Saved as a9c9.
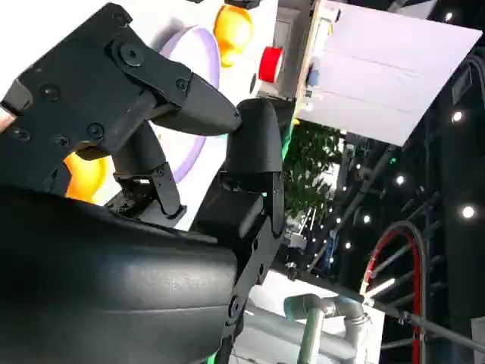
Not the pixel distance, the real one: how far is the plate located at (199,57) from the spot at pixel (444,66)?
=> 7.9 feet.
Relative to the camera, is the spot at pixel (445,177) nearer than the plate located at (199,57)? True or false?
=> False.
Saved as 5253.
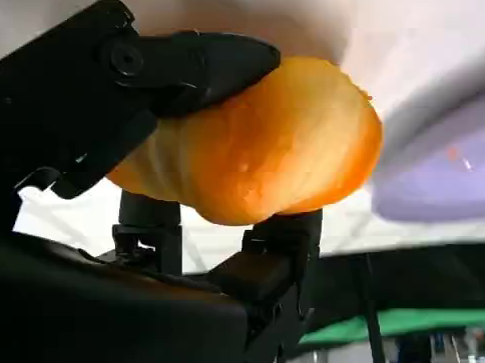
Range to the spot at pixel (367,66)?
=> 0.5 feet.
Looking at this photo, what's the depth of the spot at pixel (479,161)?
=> 0.8 feet.
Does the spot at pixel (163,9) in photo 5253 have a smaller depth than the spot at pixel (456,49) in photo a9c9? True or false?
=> True.
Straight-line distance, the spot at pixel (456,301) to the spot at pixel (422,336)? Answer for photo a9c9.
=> 1.7 feet.
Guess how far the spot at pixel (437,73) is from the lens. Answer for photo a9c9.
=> 7.1 feet.
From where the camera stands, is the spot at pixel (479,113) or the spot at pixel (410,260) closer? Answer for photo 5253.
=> The spot at pixel (479,113).
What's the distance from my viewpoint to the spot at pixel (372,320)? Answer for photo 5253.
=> 2.0 feet.
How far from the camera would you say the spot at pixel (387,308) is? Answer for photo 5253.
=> 2.2 feet.
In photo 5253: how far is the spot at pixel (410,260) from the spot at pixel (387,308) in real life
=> 0.3 feet.
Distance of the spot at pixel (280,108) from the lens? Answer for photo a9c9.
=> 3.9 feet.
